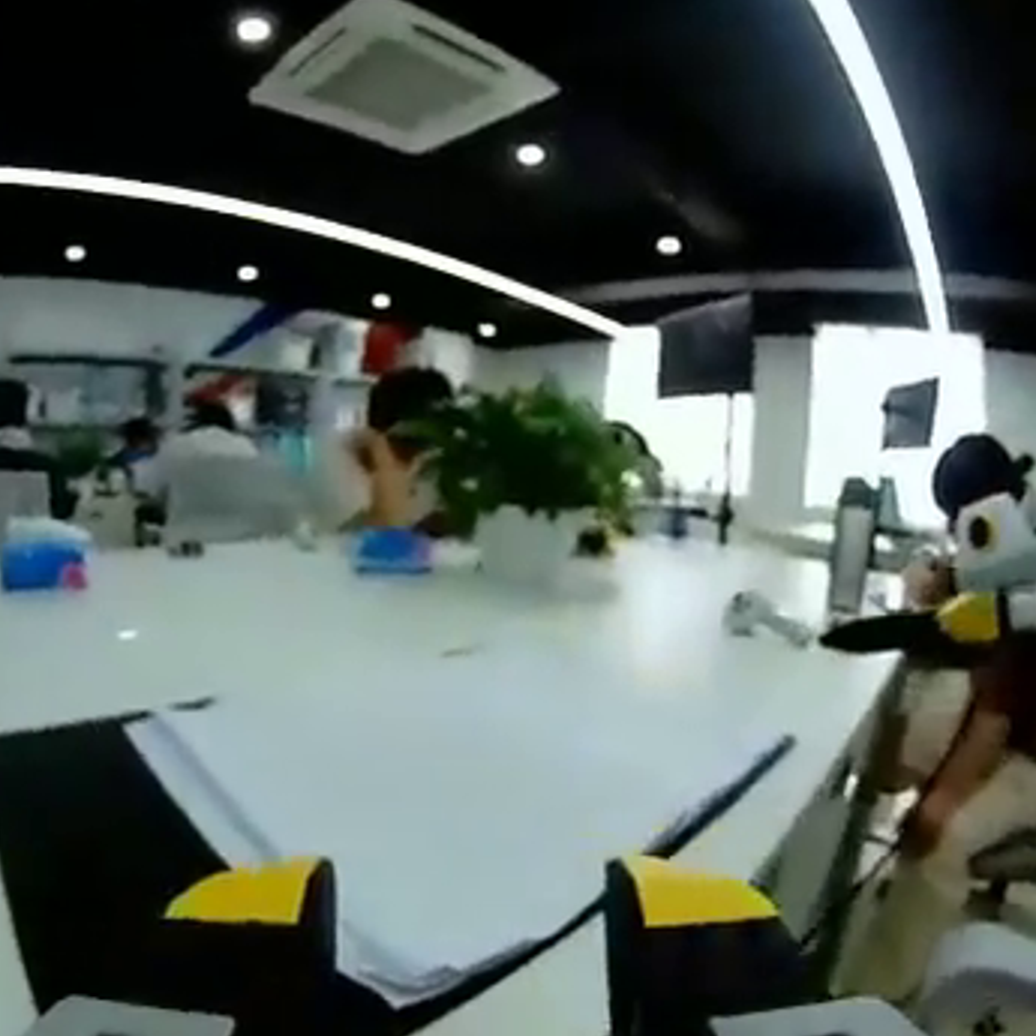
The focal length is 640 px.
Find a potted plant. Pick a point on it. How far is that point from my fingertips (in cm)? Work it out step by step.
Where the fingertips would meet: at (445, 843), depth ≈ 12.4 cm
Potted plant: at (527, 463), depth ≈ 86.0 cm
Forward = object depth - fingertip depth = 86.0 - 12.4 = 73.6 cm
Right of the fingertips ≈ 9.7 cm
Down from the fingertips ≈ -23.5 cm
Total distance = √(forward² + right² + down²) = √(73.6² + 9.7² + (-23.5)²) = 77.9 cm
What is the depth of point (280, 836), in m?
0.281
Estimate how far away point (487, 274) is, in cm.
506.3
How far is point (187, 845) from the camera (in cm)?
26.6
